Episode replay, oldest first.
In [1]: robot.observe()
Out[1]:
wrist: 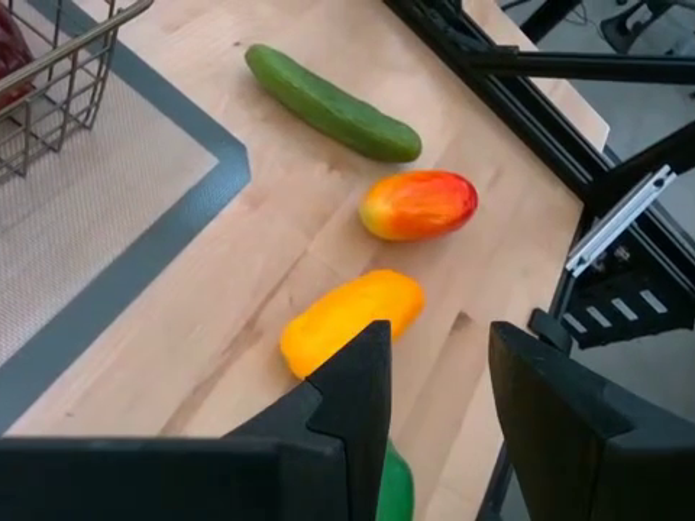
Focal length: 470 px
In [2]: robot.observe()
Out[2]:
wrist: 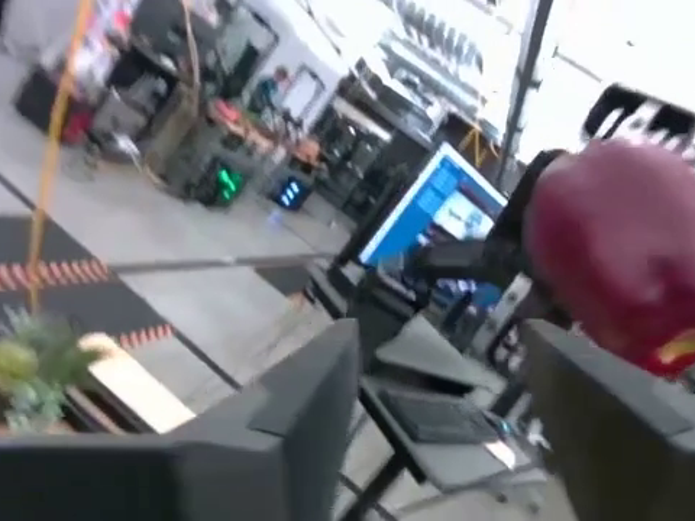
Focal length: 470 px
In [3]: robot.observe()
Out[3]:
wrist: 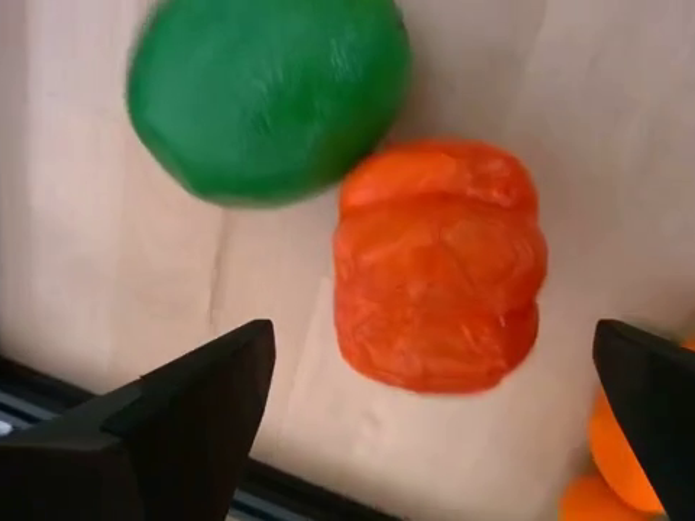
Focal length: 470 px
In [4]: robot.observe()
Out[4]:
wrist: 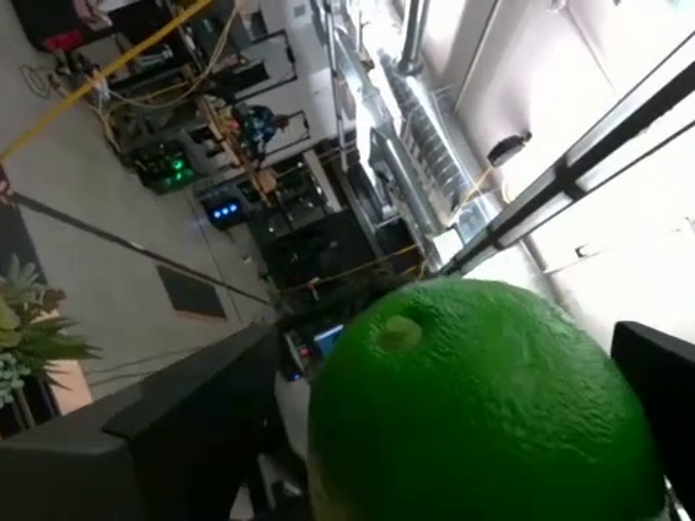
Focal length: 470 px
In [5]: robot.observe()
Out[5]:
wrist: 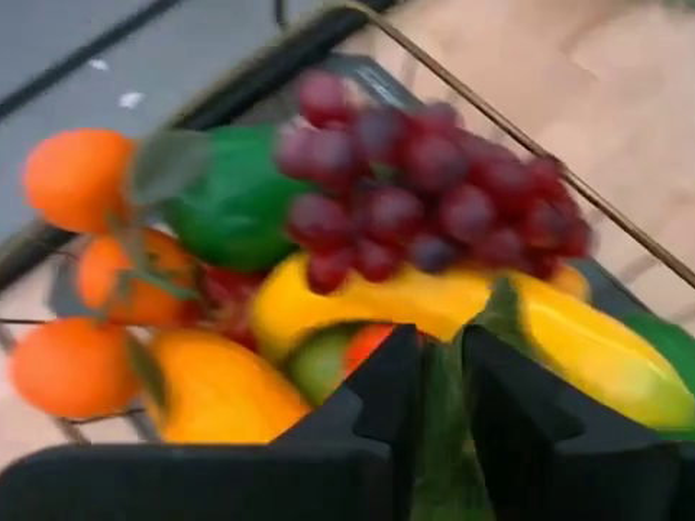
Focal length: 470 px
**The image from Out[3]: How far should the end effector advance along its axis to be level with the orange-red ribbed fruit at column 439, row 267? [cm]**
about 0.9 centimeters

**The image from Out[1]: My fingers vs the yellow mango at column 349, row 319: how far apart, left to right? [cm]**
left: 4.1 centimeters

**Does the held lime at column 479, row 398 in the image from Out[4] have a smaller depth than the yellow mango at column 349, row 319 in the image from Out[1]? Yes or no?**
yes

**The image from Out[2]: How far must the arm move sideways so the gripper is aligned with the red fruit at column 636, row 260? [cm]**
right: 6.7 centimeters

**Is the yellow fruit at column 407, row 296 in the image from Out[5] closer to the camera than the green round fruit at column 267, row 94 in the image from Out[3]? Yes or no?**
no

